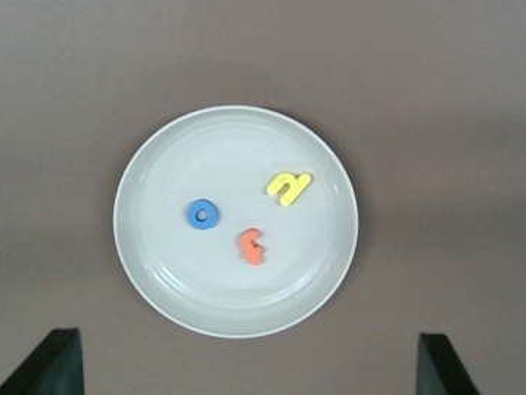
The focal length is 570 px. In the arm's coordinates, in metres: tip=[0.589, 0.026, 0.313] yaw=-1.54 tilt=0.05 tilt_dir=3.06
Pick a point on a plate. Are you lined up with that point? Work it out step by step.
Plate: at (235, 217)
Spot straight below the gripper: (277, 149)
Offset right in the image ≈ -0.037 m
Offset up in the image ≈ -0.059 m
Image right, in the arm's axes = (cos(yaw), sin(yaw)) = (cos(-1.54), sin(-1.54)) = (0.031, -1.000)
Image up, in the arm's axes = (-sin(yaw), cos(yaw)) = (1.000, 0.031)
Move = offset right × image right + offset up × image up = -0.037 × (0.031, -1.000) + (-0.059) × (1.000, 0.031) = (-0.060, 0.035) m
New position = tip + move = (0.589, 0.026) + (-0.060, 0.035) = (0.529, 0.061) m
Length of the move = √((-0.060)² + 0.035²) = 0.069 m
Lined up (within 0.02 m)? 0.069 ≥ 0.02, so no
